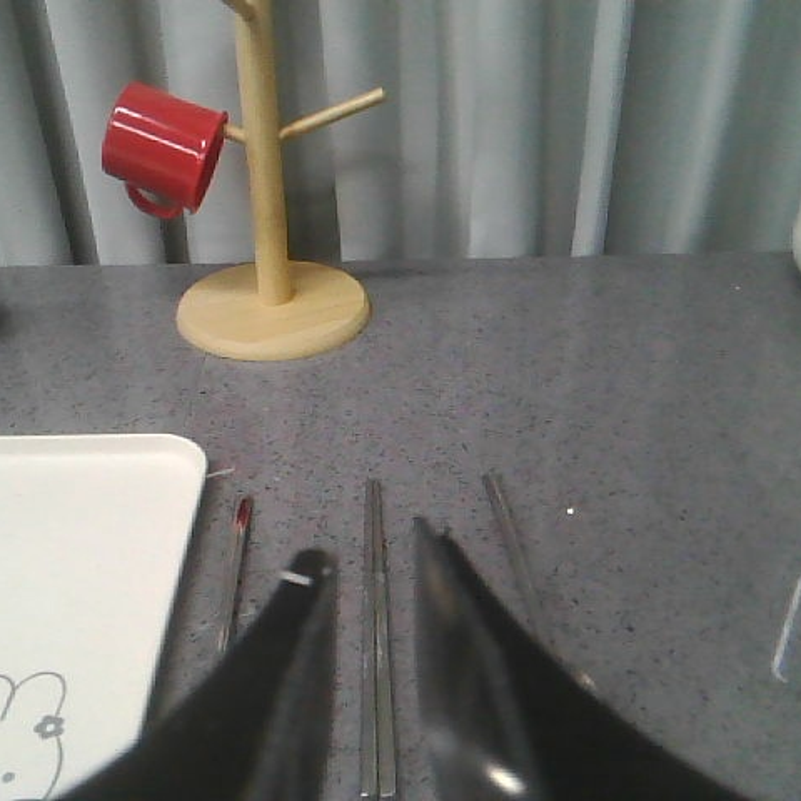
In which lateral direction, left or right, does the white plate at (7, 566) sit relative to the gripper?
Left

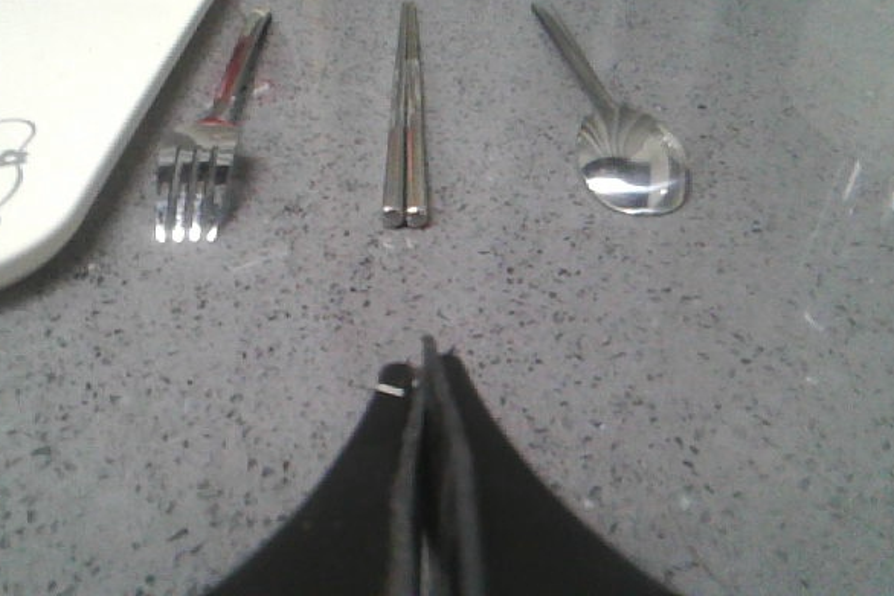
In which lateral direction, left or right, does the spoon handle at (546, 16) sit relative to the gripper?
Right

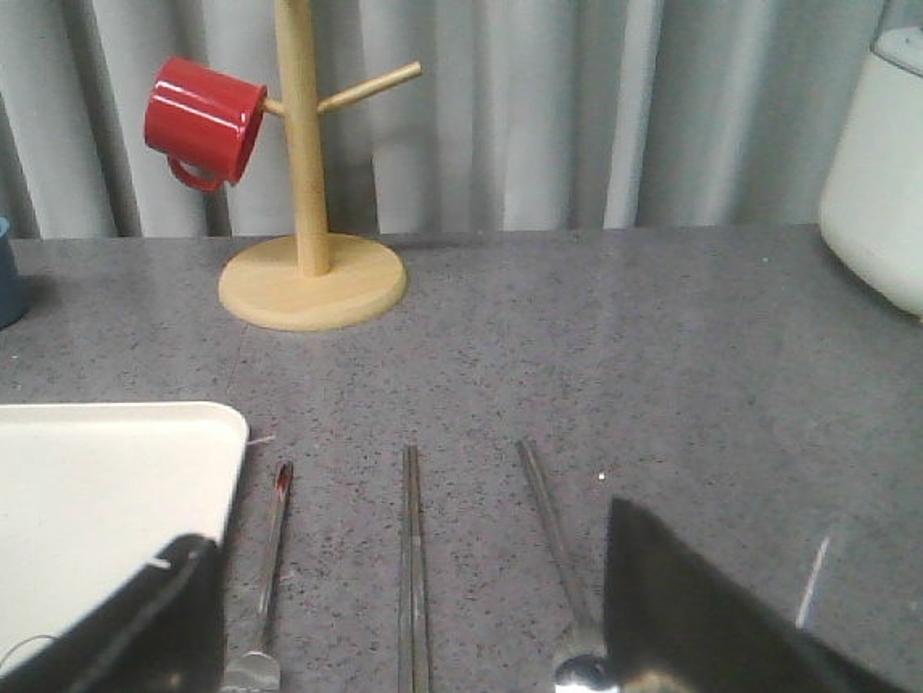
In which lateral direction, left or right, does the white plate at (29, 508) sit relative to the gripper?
Left

